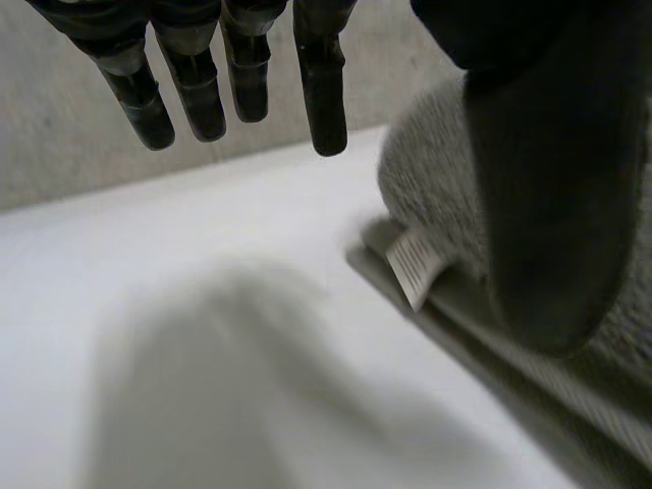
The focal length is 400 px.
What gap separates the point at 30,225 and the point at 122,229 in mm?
143

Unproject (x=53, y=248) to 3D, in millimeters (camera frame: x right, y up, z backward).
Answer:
(-249, 0, -361)

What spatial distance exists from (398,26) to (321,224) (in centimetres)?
55.3

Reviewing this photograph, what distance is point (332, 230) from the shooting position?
347 mm

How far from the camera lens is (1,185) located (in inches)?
19.98

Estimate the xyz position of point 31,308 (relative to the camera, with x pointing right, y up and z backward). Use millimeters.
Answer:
(-201, -41, -269)

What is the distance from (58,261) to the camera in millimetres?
334

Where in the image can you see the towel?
(428, 172)

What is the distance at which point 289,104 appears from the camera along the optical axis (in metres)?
0.67

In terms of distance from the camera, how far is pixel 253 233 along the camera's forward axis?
352 mm

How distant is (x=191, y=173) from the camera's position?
0.59 meters

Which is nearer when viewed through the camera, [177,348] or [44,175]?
[177,348]

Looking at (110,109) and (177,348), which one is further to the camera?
(110,109)

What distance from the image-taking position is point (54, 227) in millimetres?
420

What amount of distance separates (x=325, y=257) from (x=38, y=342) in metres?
0.19

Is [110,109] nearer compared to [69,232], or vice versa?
[69,232]

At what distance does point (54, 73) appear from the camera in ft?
1.65

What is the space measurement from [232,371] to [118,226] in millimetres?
257
